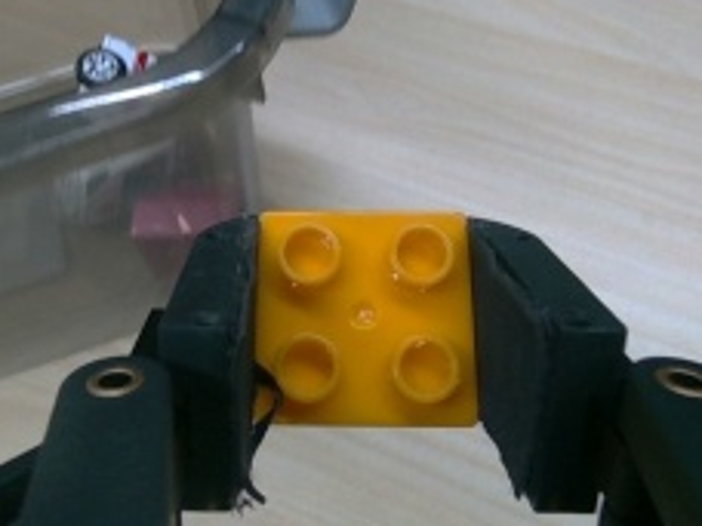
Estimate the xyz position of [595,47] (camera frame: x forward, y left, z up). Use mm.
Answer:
(273, -99, 87)

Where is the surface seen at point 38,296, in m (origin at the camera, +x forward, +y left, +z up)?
(0.175, 0.084, -0.009)

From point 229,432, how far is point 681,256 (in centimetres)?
20.4

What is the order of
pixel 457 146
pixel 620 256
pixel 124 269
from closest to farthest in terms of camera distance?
pixel 124 269 → pixel 620 256 → pixel 457 146

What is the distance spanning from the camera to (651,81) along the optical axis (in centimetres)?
26.5

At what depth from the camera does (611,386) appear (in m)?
0.075

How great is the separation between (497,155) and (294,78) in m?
0.088

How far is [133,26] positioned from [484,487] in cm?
23.3

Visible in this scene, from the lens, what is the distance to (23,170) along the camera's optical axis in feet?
0.351

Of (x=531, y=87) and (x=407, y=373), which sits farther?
(x=531, y=87)

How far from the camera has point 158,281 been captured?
0.194m

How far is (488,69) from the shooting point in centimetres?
27.0

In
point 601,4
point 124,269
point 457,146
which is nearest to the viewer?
point 124,269

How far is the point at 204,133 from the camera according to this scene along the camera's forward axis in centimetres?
14.2

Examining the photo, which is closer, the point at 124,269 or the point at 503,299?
the point at 503,299

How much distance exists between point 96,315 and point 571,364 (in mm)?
161

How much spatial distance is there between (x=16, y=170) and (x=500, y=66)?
0.210 meters

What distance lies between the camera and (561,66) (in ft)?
0.885

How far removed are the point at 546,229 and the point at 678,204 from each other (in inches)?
1.87

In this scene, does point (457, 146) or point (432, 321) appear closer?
point (432, 321)

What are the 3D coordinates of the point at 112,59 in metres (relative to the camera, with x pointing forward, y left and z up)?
(0.220, 0.081, 0.069)

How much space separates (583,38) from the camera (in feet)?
0.904

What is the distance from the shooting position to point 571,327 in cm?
7.3
